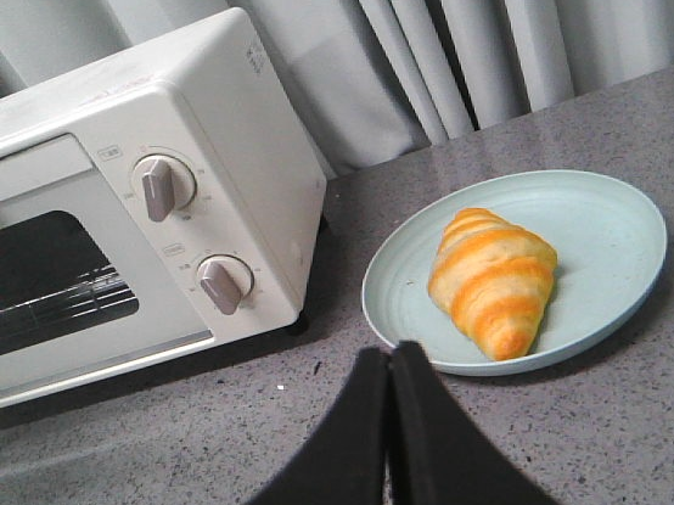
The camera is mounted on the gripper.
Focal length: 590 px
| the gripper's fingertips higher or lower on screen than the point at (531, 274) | lower |
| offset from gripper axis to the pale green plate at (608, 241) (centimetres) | 14.8 to the right, then 7.9 down |
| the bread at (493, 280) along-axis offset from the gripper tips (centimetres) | 22.2 |
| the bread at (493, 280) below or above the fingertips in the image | above |
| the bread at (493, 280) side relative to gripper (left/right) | right |
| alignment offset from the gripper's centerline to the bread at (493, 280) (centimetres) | 6.2 to the right, then 8.4 down |
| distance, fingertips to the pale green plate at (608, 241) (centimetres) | 31.9 |
